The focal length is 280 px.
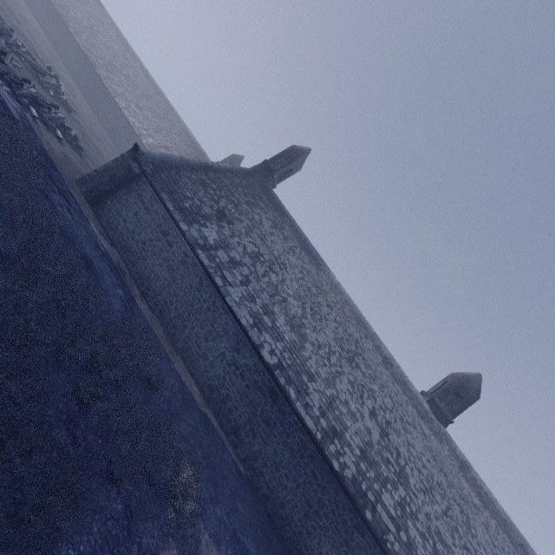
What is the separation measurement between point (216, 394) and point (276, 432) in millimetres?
2775

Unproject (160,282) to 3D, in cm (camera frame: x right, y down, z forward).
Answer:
(-505, 21, 1202)

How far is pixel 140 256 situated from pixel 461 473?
2079 centimetres

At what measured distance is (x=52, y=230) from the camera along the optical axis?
7684 mm

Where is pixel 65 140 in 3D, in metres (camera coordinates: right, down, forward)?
(-11.51, -7.41, 15.06)

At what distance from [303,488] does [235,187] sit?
50.3ft

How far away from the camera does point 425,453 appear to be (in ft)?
47.7

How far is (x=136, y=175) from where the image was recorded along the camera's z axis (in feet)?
42.0

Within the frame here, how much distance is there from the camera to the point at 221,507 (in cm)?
762

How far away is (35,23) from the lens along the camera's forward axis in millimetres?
32469

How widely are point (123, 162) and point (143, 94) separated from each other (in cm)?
3291

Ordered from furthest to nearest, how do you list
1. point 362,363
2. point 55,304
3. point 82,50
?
point 82,50 → point 362,363 → point 55,304

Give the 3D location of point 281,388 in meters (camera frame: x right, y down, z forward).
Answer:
(0.15, 4.37, 10.98)

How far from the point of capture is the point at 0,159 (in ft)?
24.4

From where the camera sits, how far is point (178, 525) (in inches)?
227

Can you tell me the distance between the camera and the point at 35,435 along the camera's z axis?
386cm

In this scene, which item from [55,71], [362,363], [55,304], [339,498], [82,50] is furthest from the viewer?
[82,50]

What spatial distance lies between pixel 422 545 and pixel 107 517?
12706mm

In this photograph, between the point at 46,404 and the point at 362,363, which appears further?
the point at 362,363

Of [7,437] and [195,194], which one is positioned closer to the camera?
[7,437]

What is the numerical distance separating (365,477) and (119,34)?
6141cm

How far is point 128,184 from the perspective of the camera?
12922 mm

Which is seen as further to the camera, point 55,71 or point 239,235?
point 55,71
